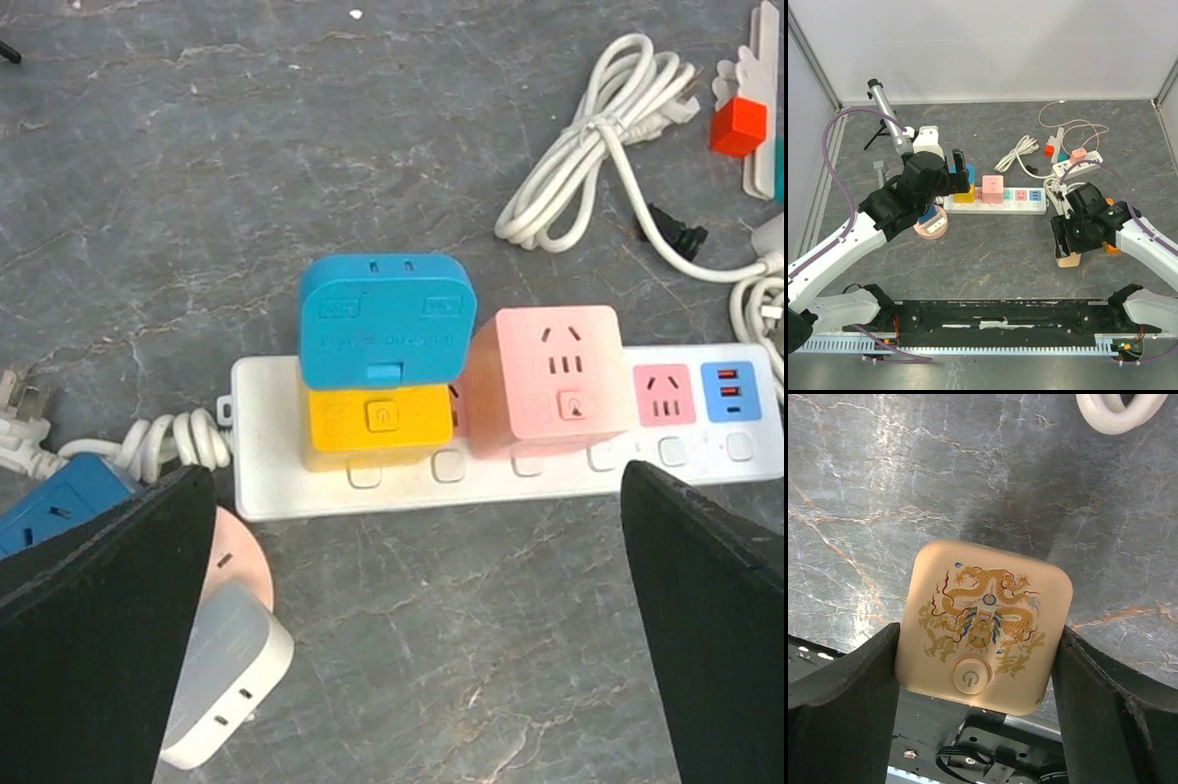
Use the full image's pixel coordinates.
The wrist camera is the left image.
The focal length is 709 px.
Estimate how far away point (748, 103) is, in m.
0.448
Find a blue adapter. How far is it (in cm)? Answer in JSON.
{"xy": [386, 318], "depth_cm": 25.8}
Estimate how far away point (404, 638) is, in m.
0.361
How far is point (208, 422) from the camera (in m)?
0.340
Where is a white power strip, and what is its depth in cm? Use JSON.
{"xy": [269, 466], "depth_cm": 33.3}
